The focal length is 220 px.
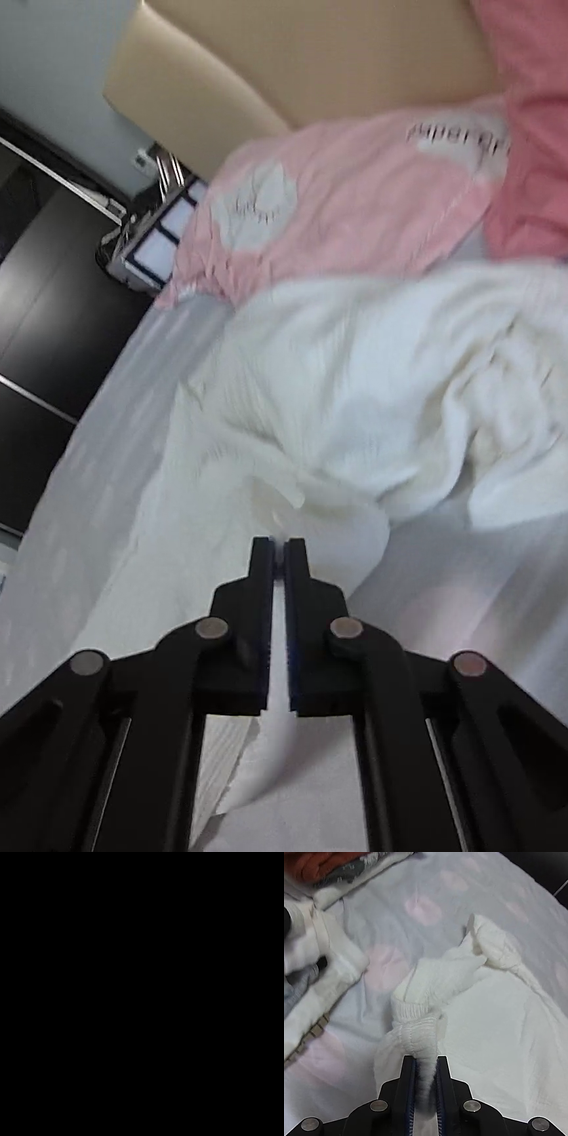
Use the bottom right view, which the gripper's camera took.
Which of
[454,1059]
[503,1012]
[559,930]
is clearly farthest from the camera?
[559,930]

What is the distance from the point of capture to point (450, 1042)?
268mm

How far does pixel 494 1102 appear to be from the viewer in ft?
0.818

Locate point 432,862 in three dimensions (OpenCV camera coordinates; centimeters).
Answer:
(1.6, -30.9, 46.0)

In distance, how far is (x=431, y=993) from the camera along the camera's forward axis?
26.2 cm

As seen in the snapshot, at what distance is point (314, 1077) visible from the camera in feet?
0.636

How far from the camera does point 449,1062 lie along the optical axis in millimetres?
255

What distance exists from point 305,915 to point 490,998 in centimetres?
26.8

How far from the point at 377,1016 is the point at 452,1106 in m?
0.186

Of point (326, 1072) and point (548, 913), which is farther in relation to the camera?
point (548, 913)

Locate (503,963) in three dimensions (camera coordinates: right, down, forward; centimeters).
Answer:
(12.1, -4.8, 33.5)

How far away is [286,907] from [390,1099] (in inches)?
6.03

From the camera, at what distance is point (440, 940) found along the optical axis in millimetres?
342

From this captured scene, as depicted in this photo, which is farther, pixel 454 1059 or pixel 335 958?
pixel 454 1059

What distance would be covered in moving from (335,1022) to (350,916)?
0.162 m

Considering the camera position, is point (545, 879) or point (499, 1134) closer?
point (499, 1134)

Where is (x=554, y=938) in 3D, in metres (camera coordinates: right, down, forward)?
(0.352, -0.158, 0.532)

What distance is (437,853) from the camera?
19.55 inches

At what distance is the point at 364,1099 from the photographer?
0.665 feet

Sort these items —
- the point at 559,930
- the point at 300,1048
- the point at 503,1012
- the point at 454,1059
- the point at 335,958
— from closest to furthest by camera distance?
the point at 300,1048
the point at 335,958
the point at 454,1059
the point at 503,1012
the point at 559,930

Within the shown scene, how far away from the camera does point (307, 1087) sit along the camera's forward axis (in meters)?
0.186

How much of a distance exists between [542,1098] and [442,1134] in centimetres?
29.7

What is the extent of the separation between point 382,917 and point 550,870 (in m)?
1.650
